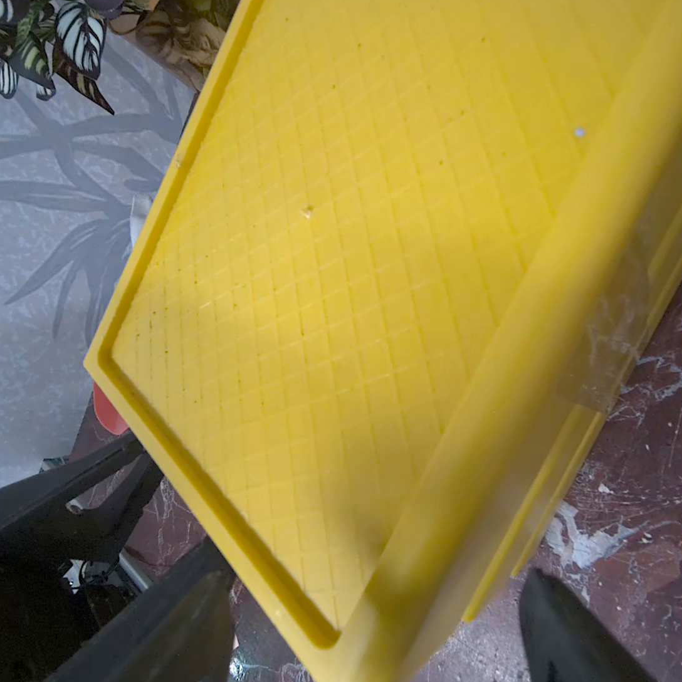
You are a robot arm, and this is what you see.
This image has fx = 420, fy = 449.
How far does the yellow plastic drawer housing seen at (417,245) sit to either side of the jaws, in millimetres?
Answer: About 11 millimetres to the right.
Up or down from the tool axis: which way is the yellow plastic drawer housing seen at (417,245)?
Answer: It's up.
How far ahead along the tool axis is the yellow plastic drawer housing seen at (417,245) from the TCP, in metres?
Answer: About 0.058 metres, forward only.
